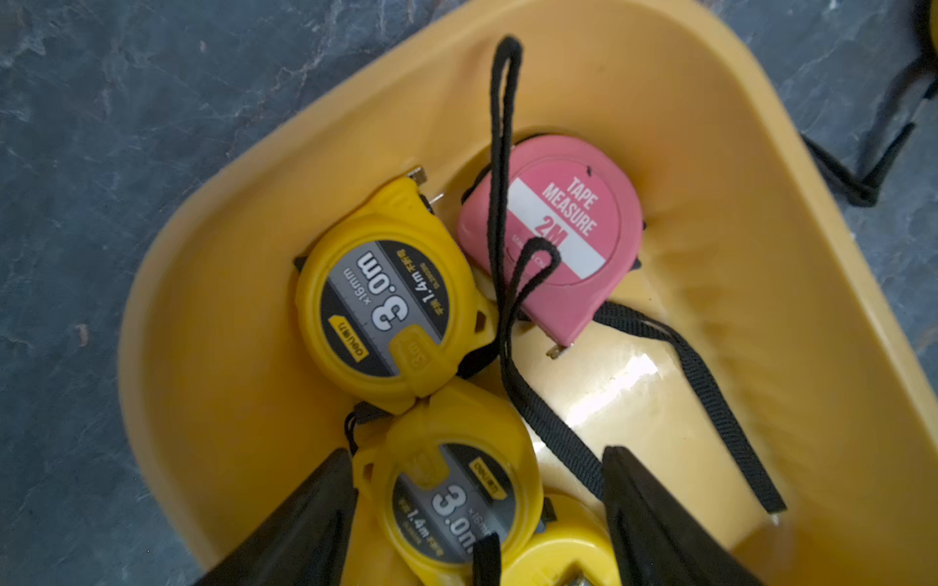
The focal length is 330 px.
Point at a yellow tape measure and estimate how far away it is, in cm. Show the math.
Location: (395, 312)
Endpoints: (335, 226), (441, 385)
Span in pixels = √((441 − 335)² + (385 − 226)²) = 191 px
Actual span ≈ 5.7 cm
Depth = focal length × actual span / span in pixels = 330 × 5.7 / 191 = 9.8 cm
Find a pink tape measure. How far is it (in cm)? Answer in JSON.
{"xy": [574, 204], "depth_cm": 11.1}
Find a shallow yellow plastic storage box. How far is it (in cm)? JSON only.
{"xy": [640, 76], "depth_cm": 8.8}
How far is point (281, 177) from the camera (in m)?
0.072
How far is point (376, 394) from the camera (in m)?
0.103
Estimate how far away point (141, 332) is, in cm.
6.9
